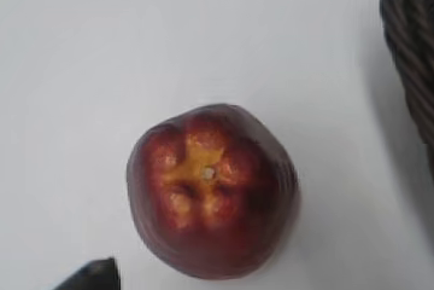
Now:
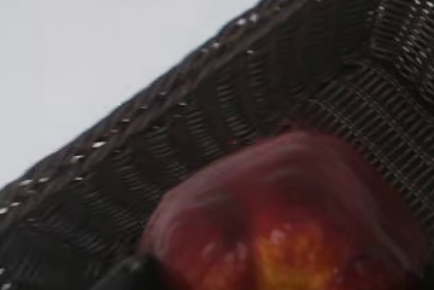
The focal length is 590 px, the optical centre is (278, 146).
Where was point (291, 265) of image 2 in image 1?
moved
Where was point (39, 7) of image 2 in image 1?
out of view
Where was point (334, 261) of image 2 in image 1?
moved
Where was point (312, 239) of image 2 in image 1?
moved
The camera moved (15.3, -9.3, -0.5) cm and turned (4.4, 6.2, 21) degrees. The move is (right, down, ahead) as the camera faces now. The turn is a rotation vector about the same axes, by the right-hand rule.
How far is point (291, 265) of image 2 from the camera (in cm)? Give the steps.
Match in image 1: it moved, so can't triangulate
Estimated depth ≈ 10.3 cm
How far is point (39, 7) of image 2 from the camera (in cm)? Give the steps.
Match in image 1: out of view, so can't triangulate
Estimated depth ≈ 33.8 cm
